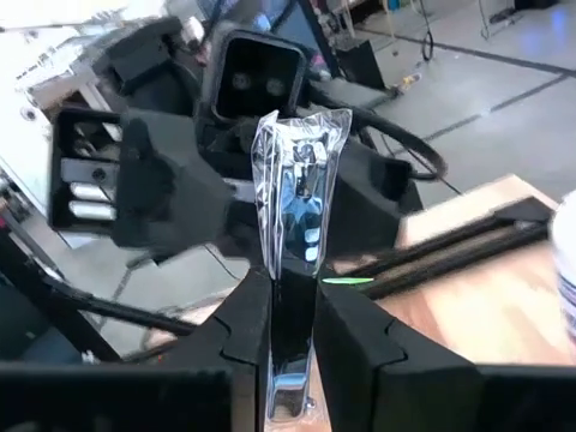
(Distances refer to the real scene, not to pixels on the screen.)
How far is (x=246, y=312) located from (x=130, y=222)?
0.109m

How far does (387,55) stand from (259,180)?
5.028m

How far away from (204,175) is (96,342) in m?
0.630

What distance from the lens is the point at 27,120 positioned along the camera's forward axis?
380.8 centimetres

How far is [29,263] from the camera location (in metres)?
0.561

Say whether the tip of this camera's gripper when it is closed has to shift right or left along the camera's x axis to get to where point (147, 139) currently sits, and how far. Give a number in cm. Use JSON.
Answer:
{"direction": "left", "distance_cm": 6.1}

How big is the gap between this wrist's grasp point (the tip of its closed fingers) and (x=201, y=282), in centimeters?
261.8

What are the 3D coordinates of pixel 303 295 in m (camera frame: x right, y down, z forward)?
(0.004, 0.021, 0.101)

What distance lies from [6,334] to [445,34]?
15.821ft

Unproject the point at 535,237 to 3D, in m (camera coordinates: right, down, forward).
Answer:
(0.346, 0.030, 0.575)

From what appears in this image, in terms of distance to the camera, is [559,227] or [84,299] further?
[84,299]

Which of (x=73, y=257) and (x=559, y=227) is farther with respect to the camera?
(x=73, y=257)

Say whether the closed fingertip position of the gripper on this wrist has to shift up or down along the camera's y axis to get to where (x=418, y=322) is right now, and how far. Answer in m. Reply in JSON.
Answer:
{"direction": "down", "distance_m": 0.126}

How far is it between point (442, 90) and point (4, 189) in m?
4.391

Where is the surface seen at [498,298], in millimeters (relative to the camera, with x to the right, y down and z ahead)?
(271, 107, 527)

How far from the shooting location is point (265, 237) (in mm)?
102

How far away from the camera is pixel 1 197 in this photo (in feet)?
12.366

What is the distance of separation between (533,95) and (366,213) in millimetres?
3153

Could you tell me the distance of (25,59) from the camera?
12.376 feet

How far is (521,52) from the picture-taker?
3383 millimetres

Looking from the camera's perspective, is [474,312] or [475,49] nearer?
[474,312]

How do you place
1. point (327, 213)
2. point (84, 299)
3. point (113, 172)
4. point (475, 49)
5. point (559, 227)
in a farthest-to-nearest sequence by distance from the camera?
point (475, 49) → point (84, 299) → point (559, 227) → point (113, 172) → point (327, 213)

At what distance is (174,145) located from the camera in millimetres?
159

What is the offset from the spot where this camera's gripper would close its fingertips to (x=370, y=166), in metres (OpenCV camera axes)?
(0.040, -0.044, 0.090)

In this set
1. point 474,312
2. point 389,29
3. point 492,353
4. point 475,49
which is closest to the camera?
point 492,353

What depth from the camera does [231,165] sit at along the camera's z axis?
19.6 cm

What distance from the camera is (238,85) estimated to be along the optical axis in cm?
20.4
